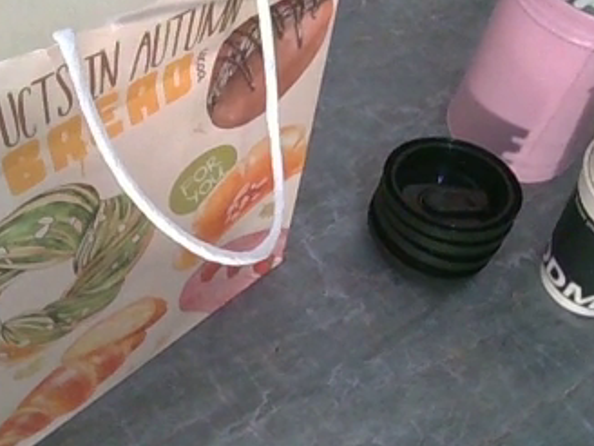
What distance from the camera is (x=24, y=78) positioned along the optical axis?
19.4 centimetres

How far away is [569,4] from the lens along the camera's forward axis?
1.397 feet

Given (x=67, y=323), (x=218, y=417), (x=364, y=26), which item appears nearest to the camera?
(x=67, y=323)

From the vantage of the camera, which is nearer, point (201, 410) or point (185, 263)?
point (185, 263)

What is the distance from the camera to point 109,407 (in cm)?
41.0

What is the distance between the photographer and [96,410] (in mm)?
408

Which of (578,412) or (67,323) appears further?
(578,412)

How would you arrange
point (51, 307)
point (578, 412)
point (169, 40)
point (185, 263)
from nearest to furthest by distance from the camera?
point (169, 40), point (51, 307), point (185, 263), point (578, 412)

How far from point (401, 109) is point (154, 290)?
29.4 centimetres

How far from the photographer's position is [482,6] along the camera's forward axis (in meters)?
0.666

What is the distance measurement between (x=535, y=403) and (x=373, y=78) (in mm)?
286

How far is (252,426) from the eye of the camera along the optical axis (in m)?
0.416

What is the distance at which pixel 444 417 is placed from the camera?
1.430 ft

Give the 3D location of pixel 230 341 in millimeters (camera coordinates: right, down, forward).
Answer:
(-41, 74, 444)

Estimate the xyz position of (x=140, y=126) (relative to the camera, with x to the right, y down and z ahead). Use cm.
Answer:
(-5.6, -3.5, 25.3)

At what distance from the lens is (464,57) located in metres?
0.622

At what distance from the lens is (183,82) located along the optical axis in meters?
0.257

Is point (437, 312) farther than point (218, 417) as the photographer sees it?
Yes

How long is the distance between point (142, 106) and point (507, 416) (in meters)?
0.312

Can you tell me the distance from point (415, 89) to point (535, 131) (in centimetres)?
12.0

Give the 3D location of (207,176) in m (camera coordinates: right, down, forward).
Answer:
(-0.040, -0.021, 0.317)

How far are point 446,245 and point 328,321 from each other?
0.089 metres
